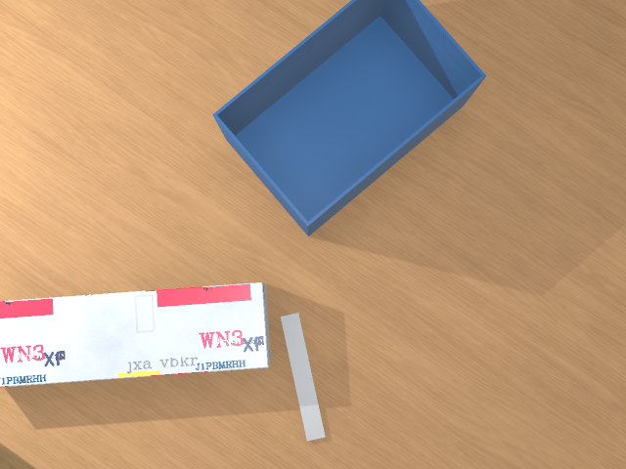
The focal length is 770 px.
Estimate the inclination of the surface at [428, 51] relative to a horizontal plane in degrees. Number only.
90
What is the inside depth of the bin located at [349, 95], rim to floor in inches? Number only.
3.8
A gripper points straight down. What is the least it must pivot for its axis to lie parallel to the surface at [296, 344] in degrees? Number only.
90
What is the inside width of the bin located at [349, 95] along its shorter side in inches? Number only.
4.5
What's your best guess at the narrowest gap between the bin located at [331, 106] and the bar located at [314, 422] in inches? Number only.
2.8
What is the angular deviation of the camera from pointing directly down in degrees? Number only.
5
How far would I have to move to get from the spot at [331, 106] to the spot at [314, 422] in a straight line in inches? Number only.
11.4
